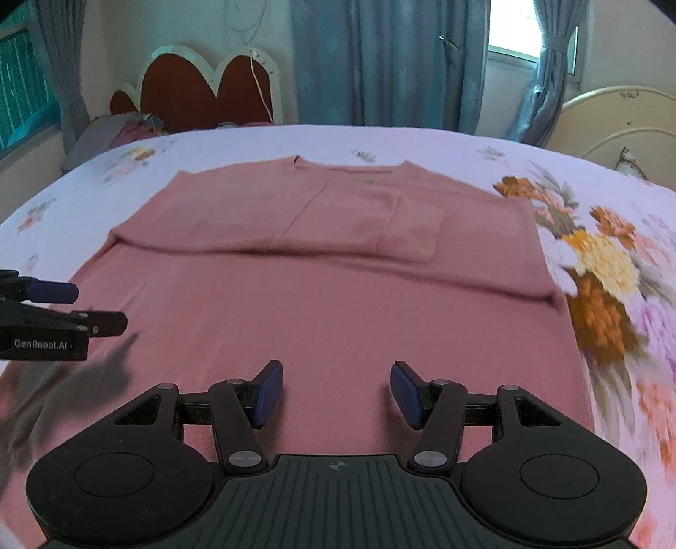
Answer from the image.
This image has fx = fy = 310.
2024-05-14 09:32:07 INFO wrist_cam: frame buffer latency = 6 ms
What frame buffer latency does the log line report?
The log line reports a frame buffer latency of 6 ms.

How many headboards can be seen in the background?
There are two headboards in the background.

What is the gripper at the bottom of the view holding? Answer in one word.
Nothing

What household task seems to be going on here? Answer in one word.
Folding

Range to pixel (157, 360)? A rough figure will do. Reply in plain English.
That's 0.20m.

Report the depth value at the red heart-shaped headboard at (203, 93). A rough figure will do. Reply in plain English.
1.36m.

